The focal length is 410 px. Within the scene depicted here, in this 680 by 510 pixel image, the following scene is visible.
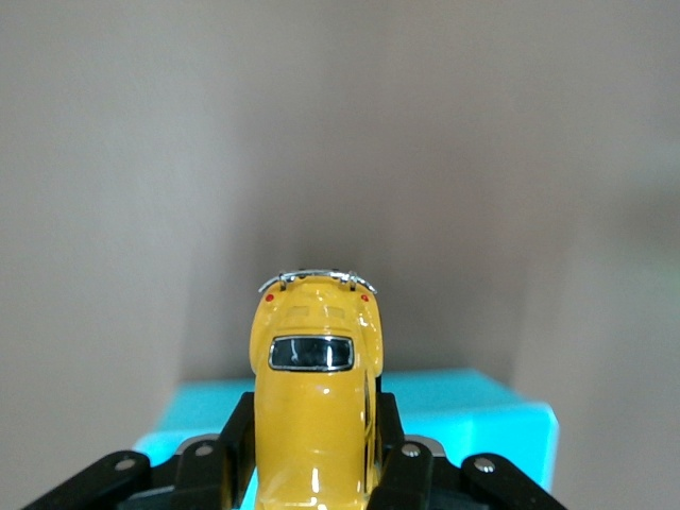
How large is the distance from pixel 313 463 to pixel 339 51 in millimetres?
330

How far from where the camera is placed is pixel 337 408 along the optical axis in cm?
12.5

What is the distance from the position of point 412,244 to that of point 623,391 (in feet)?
1.05

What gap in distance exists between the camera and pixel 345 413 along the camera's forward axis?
126 mm

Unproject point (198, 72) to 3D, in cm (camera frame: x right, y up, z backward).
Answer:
(-11.5, 14.9, -32.5)

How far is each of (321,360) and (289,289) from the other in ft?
0.10

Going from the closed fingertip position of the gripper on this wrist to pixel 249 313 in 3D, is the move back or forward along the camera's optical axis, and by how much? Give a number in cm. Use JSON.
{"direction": "forward", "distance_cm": 19.3}

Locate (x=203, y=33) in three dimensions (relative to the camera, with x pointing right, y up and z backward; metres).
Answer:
(-0.110, 0.179, -0.322)

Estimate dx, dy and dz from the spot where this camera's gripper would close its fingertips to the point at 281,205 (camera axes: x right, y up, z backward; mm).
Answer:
(-43, 109, -189)

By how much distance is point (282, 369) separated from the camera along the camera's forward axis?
127 millimetres

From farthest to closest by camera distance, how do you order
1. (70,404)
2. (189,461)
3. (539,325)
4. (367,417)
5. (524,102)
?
1. (539,325)
2. (524,102)
3. (70,404)
4. (367,417)
5. (189,461)

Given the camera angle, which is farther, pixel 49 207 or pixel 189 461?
pixel 49 207

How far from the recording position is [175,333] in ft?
1.13

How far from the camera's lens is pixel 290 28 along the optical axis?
33.8 cm

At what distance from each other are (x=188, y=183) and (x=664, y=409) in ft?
1.93

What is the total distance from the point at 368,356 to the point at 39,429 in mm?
333

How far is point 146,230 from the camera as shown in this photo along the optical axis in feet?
1.08

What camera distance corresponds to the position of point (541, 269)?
0.43m

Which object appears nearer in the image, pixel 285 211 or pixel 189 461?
pixel 189 461

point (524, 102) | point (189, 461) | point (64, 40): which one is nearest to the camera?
point (189, 461)

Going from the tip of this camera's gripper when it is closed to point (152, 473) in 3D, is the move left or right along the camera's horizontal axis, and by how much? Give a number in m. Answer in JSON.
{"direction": "left", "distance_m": 0.042}

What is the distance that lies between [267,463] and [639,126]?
500 mm

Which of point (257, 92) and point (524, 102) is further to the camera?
point (524, 102)

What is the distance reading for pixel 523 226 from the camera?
1.359ft

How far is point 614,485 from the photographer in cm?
48.8

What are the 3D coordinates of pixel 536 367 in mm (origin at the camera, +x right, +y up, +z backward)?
(207, -115, -439)

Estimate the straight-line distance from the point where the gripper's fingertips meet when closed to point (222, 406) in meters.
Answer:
0.16
